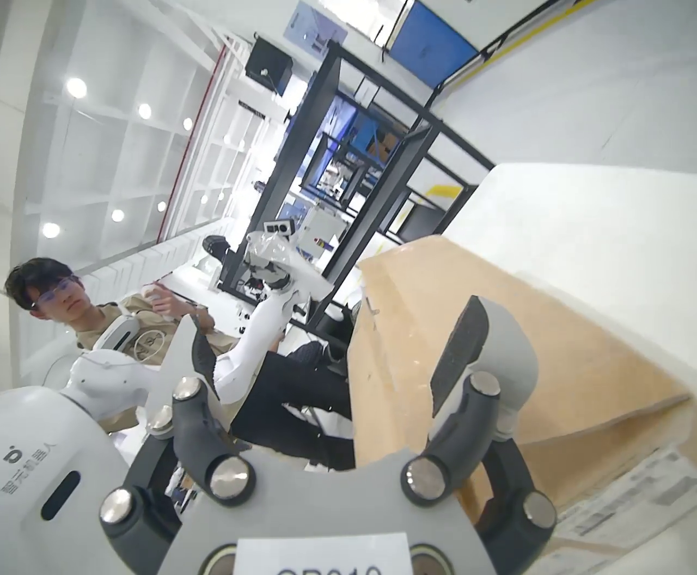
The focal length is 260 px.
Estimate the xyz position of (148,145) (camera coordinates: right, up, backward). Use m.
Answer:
(-3.046, 2.417, -3.989)

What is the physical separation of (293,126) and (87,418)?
2.619 ft

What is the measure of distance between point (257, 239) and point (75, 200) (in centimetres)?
457.0

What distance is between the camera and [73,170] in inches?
120.58

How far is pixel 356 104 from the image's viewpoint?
0.96m

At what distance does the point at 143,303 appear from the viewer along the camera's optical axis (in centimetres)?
96.0

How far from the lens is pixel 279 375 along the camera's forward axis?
3.306 feet

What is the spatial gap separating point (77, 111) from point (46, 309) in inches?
136.93

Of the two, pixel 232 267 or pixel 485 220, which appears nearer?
pixel 485 220

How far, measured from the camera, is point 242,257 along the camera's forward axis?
89.2 centimetres

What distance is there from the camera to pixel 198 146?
185.80 inches

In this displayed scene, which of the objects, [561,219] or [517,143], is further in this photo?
[517,143]

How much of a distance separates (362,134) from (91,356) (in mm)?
3336

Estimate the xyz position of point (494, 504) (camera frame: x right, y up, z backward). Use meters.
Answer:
(0.043, -0.058, -0.073)

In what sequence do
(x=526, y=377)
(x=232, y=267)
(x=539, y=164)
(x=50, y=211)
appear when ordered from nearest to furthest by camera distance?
(x=526, y=377) → (x=539, y=164) → (x=232, y=267) → (x=50, y=211)

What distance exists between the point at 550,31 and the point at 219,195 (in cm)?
583.4

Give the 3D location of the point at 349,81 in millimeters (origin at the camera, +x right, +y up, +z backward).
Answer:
(103, 2649, -3072)

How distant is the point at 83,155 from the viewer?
3077mm

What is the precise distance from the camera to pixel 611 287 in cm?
28.1

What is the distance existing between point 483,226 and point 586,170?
0.659ft

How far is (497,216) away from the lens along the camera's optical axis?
0.53 metres

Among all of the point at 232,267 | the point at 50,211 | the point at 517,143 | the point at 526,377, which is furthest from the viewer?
the point at 50,211
